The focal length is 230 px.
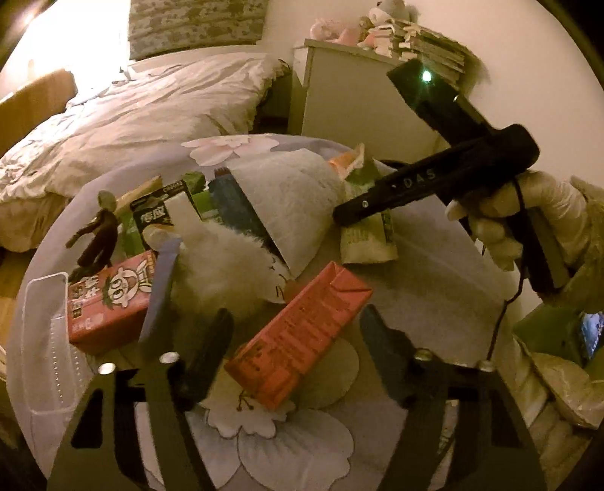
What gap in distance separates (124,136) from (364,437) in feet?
2.427

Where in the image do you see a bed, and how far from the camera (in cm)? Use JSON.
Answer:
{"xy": [143, 125], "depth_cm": 48.0}

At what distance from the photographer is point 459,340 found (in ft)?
0.503

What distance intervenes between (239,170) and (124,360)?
6.55 inches

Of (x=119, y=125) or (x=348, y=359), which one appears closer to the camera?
(x=348, y=359)

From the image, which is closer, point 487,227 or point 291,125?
point 487,227

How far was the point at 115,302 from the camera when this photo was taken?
0.114 metres

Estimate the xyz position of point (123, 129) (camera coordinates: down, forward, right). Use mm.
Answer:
(-366, 474, -518)

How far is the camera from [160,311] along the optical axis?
105mm

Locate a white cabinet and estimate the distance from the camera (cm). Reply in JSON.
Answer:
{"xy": [350, 102], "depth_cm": 66.9}

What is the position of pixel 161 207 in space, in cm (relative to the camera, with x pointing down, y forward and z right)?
(-3.9, 17.9, -12.1)

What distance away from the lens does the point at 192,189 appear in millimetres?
214

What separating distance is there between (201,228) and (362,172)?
16.1cm

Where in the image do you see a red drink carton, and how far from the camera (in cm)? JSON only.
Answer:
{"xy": [298, 336], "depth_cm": 10.3}

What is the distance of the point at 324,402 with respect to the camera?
0.408 feet

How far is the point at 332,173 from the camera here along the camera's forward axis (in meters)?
0.207

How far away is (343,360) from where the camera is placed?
0.144m

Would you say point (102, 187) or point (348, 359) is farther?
point (102, 187)

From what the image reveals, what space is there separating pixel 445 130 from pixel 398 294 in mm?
135

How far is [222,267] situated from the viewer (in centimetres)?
12.4
